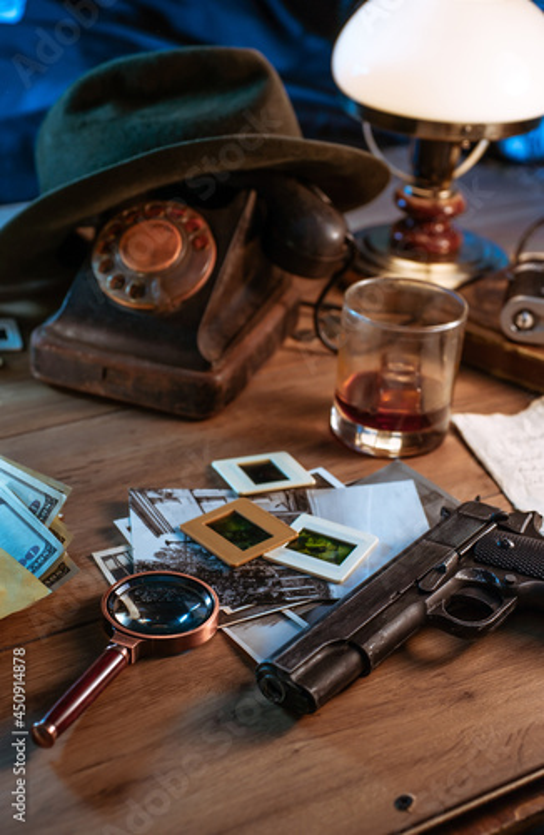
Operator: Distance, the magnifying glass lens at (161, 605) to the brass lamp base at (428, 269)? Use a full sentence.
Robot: Taking depth into account, the magnifying glass lens at (161, 605) and the brass lamp base at (428, 269) are 538 mm apart.
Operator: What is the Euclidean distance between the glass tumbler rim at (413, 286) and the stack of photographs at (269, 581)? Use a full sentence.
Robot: The glass tumbler rim at (413, 286) and the stack of photographs at (269, 581) are 303 mm apart.
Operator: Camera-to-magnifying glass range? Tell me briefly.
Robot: The depth of the magnifying glass is 847 mm.
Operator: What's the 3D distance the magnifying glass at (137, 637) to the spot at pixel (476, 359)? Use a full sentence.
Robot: Measured in 3D, the distance from the magnifying glass at (137, 637) to the spot at pixel (476, 359) is 488 mm.
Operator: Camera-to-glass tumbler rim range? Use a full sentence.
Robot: The glass tumbler rim has a depth from the camera of 1108 mm.
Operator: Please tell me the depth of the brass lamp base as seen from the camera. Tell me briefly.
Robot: The brass lamp base sits 1301 mm from the camera.
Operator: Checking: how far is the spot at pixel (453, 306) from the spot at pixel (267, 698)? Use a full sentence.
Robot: The spot at pixel (453, 306) and the spot at pixel (267, 698) sit about 379 mm from each other.
